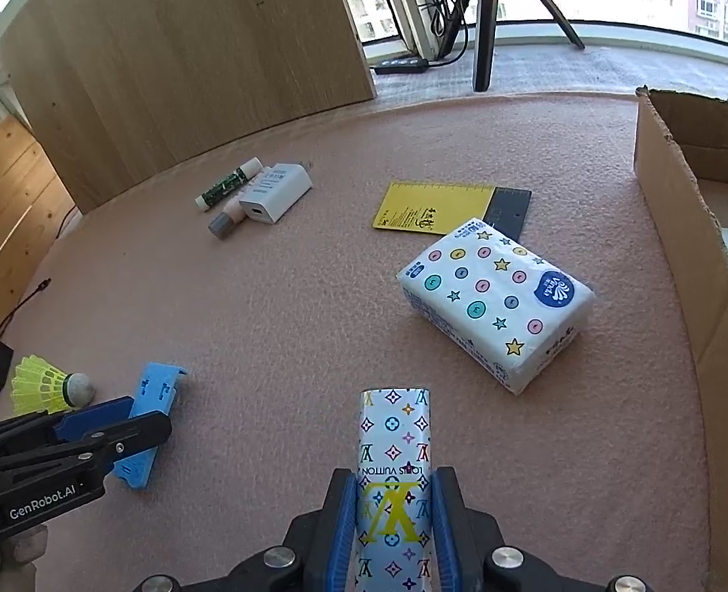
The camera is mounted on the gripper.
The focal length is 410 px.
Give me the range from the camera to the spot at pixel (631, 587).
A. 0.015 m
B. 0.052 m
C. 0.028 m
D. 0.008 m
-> B.
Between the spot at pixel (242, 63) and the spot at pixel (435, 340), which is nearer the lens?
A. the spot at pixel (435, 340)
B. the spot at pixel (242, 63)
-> A.
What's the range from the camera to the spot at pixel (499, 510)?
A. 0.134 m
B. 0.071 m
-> A.
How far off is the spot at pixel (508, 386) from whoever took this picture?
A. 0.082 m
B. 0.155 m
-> B.
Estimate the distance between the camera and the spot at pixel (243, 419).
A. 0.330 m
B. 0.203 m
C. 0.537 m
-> B.
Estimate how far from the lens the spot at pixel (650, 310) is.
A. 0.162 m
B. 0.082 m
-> A.
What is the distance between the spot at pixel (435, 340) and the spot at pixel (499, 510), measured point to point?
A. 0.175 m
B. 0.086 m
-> B.
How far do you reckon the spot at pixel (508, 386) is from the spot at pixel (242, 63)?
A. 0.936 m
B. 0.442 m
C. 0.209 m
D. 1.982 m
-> B.
